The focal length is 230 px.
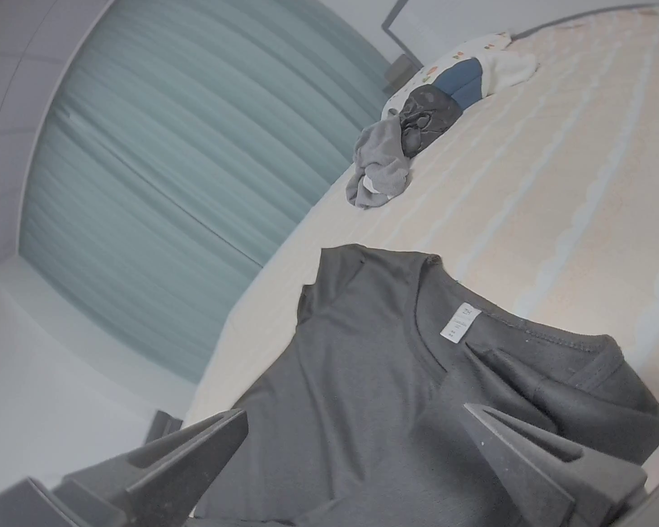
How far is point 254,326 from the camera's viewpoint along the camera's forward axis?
69.9 centimetres

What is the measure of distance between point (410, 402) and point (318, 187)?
1.639 meters

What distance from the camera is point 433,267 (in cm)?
22.0

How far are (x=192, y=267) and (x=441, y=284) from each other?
1969mm

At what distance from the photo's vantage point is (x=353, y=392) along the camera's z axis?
196 millimetres

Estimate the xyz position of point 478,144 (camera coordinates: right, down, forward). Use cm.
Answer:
(22.4, -19.1, 30.4)

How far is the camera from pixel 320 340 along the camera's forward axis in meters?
0.305

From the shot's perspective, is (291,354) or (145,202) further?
(145,202)

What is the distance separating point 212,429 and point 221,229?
1.814 metres

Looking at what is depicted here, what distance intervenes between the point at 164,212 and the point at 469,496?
6.803ft

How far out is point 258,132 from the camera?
147.8 centimetres

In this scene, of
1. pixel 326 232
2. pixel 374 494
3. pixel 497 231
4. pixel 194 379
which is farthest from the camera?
pixel 194 379

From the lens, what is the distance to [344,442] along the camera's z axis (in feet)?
0.534

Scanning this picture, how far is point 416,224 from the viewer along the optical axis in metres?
0.308

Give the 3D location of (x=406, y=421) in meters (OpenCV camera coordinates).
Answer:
(0.053, 0.110, 0.136)

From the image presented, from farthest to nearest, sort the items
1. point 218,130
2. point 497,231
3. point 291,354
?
1. point 218,130
2. point 291,354
3. point 497,231

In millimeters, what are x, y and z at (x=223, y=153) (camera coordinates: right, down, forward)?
(-730, -766, 1500)

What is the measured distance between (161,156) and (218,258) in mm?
869

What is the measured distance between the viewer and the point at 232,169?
1.547 meters

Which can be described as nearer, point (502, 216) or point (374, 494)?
point (374, 494)

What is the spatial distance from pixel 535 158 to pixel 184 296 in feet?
7.345

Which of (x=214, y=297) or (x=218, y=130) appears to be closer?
(x=218, y=130)

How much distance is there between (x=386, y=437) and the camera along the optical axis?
13.9cm
